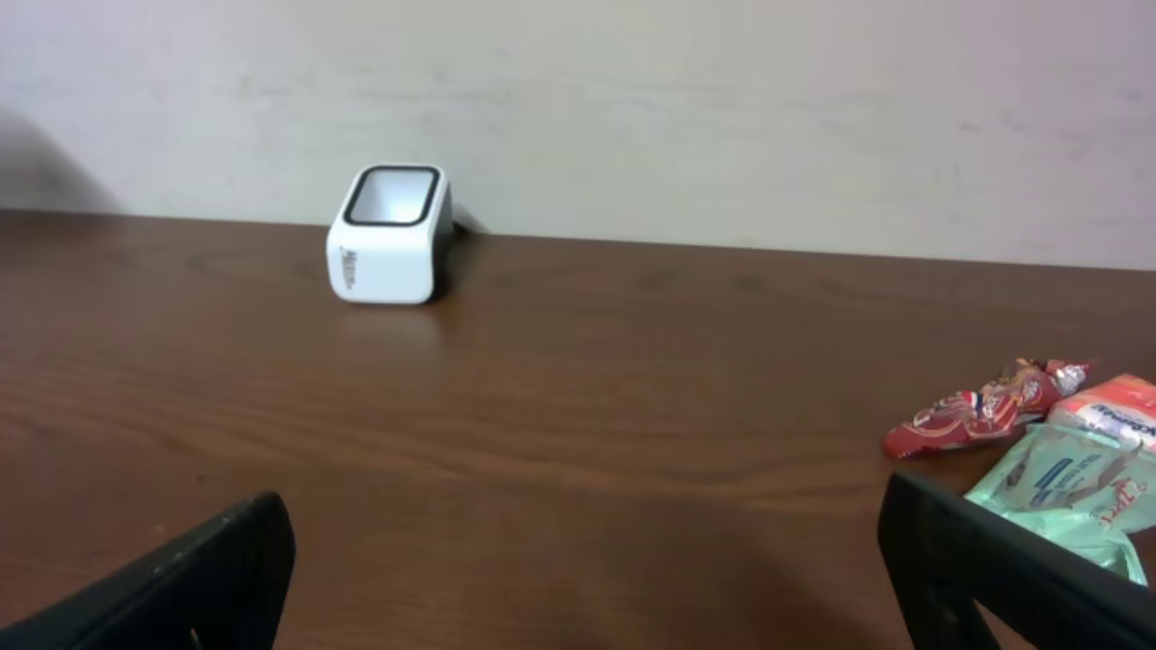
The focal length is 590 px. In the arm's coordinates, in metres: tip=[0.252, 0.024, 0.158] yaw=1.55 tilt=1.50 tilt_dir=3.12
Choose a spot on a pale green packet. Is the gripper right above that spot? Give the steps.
Pale green packet: at (1066, 486)
Spot straight below the gripper: below the image
Offset right in the image ≈ 0.239 m
Offset up in the image ≈ 0.145 m
Image right, in the arm's axes = (cos(yaw), sin(yaw)) = (cos(1.55), sin(1.55)) = (0.021, 1.000)
Image up, in the arm's axes = (-sin(yaw), cos(yaw)) = (-1.000, 0.021)
Move = offset right × image right + offset up × image up = 0.239 × (0.021, 1.000) + 0.145 × (-1.000, 0.021) = (-0.140, 0.242) m
New position = tip + move = (0.252, 0.024) + (-0.140, 0.242) = (0.112, 0.266) m
Length of the move = √((-0.140)² + 0.242²) = 0.280 m
Lined up (within 0.02 m)? 0.280 ≥ 0.02, so no
